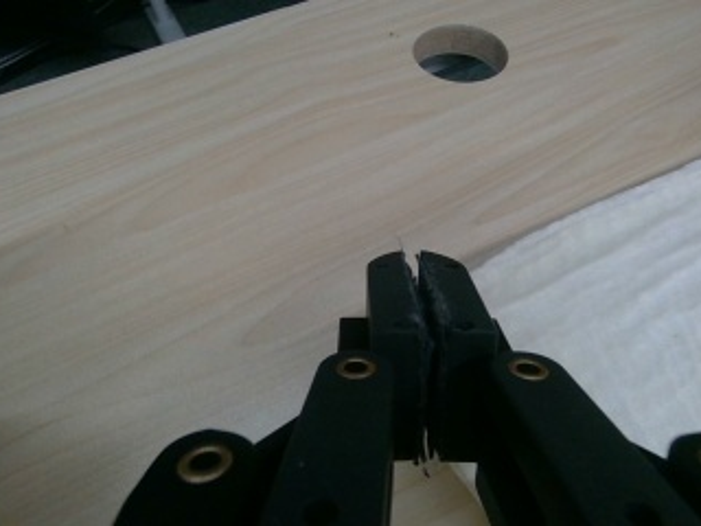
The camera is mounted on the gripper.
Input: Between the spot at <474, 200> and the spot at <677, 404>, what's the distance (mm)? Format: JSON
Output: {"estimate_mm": 101}
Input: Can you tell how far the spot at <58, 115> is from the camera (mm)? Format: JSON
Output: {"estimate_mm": 231}
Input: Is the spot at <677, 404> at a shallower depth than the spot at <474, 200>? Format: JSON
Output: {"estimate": true}
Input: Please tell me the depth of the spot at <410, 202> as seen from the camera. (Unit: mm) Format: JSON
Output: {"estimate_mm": 196}
